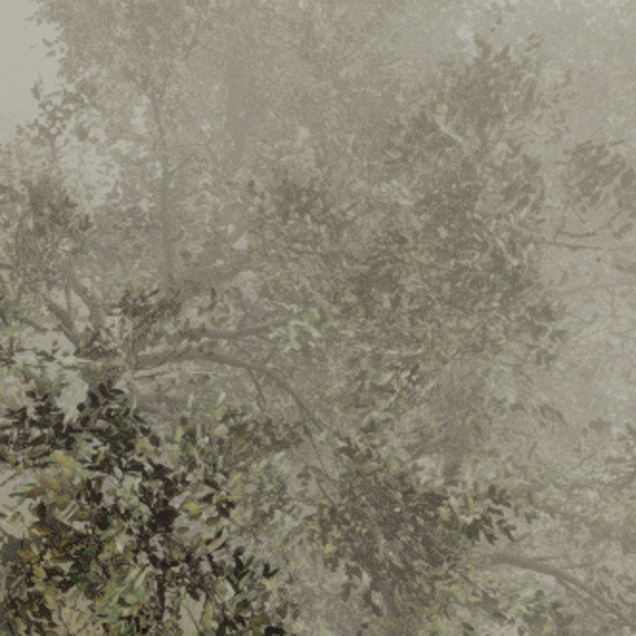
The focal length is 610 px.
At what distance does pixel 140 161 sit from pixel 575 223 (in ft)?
29.1

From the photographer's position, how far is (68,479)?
660 cm

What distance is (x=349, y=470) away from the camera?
7.10 m

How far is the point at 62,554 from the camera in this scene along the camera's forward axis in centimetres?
564

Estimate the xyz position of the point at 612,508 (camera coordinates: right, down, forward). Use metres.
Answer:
(4.09, 2.53, 9.87)

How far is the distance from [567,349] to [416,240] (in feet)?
28.4

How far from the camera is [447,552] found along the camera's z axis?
887 cm

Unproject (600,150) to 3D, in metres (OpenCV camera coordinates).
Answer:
(3.19, -1.97, 7.14)

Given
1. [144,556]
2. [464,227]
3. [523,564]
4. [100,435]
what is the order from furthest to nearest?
[523,564], [144,556], [464,227], [100,435]

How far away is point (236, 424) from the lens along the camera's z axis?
7.61m

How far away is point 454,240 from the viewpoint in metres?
7.67

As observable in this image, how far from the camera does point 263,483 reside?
8.84m

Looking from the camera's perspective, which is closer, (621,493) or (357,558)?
(357,558)

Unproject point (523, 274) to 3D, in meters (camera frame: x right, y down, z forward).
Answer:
(2.41, -0.60, 7.64)

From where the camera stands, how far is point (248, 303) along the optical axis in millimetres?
11818

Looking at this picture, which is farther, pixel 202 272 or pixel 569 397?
pixel 569 397

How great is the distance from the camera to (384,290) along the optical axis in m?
7.96

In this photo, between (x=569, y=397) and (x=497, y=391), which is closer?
(x=569, y=397)

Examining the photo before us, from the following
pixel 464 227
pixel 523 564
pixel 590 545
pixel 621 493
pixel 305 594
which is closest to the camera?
pixel 464 227

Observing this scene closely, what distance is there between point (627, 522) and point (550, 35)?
8.11m

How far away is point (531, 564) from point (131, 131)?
942 centimetres

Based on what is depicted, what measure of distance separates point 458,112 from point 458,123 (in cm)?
56

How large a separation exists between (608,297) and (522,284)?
50.2ft
